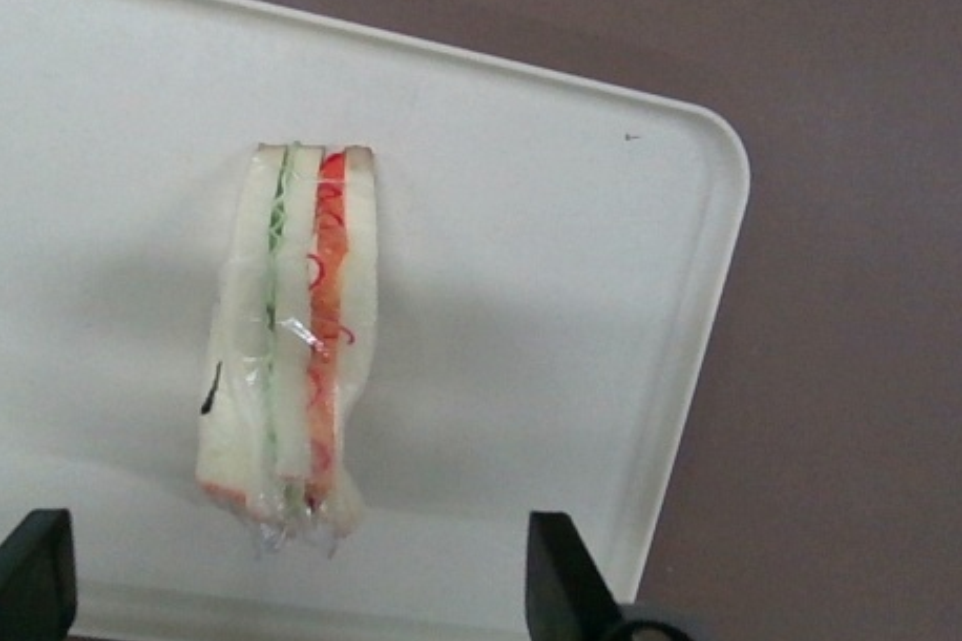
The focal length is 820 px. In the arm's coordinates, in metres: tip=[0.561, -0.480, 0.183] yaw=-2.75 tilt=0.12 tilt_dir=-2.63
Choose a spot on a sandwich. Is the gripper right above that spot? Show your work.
Sandwich: pixel (293, 349)
Spot straight below the gripper: (287, 371)
Offset right in the picture ≈ 0.003 m
Offset up in the picture ≈ 0.006 m
Picture right, in the arm's axes = (cos(yaw), sin(yaw)) = (cos(-2.75), sin(-2.75)) = (-0.924, -0.382)
Picture up, in the arm's axes = (-sin(yaw), cos(yaw)) = (0.382, -0.924)
Move = offset right · picture right + offset up · picture up = 0.003 · (-0.924, -0.382) + 0.006 · (0.382, -0.924) = (0.000, -0.007) m
Goal = tip + move = (0.561, -0.480) + (0.000, -0.007) = (0.561, -0.487) m
Length of the move = √(0.000² + (-0.007)²) = 0.007 m
Lined up (within 0.02 m)? 0.007 < 0.02, so yes
